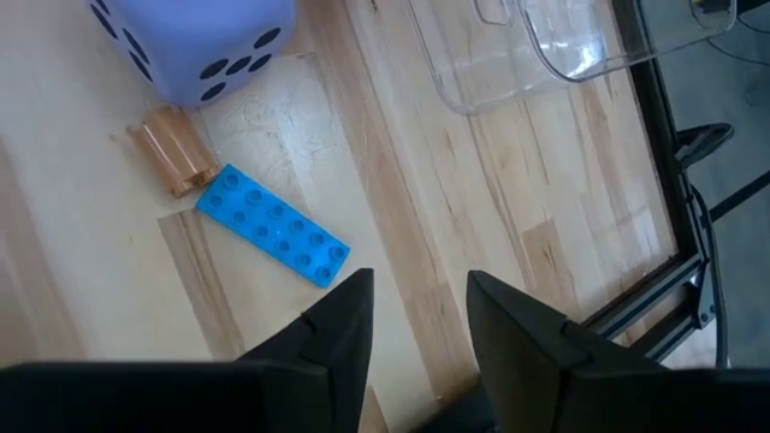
(1) If you covered the left half of this photo with your hand, would most of the purple die at [199, 43] still be visible? Format: JSON
Solution: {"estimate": "no"}
(2) If the image is covered over from the top downward, is the blue brick at [236, 202] hidden before the purple die at [199, 43]? Format: JSON
Solution: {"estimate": "no"}
(3) If fog creeps into the image from the top edge, which of the purple die at [199, 43] or the blue brick at [236, 202] is swallowed first? Format: JSON
Solution: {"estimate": "the purple die"}
(4) For a narrow frame that holds only half the photo, left or right, which half should go in so the blue brick at [236, 202] is excluded? Format: JSON
Solution: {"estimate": "right"}
